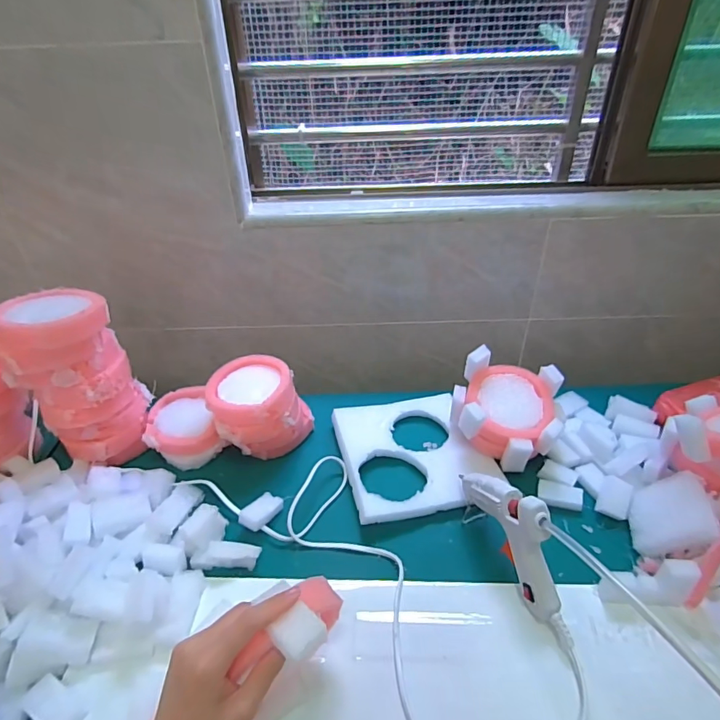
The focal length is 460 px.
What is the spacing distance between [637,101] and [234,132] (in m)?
0.563

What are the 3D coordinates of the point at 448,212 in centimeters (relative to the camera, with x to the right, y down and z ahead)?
(12.9, -21.6, 66.6)

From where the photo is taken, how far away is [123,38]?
545mm

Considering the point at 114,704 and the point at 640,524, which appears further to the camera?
the point at 640,524

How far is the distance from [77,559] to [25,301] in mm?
274

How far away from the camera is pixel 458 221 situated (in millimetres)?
671

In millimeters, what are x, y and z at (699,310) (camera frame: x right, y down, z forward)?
(564, -82, 760)

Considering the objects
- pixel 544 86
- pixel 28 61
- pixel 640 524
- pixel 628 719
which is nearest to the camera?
pixel 628 719

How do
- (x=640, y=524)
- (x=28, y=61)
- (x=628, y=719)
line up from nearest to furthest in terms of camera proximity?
(x=628, y=719)
(x=640, y=524)
(x=28, y=61)

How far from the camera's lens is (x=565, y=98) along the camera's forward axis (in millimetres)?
692

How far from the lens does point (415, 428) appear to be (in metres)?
0.621

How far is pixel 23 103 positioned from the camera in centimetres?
58.4

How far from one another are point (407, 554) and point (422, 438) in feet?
0.554

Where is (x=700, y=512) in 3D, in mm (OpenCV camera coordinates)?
(339, 152, 455)

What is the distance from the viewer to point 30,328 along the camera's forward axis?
0.445m

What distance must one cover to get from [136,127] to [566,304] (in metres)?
0.691

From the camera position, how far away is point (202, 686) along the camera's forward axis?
291mm

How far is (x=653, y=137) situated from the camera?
2.286 ft

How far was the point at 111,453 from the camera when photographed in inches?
22.27

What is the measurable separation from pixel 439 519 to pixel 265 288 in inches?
17.34

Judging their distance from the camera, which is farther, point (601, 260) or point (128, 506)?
point (601, 260)

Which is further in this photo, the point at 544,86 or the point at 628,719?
the point at 544,86

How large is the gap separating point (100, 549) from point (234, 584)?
13.4 cm
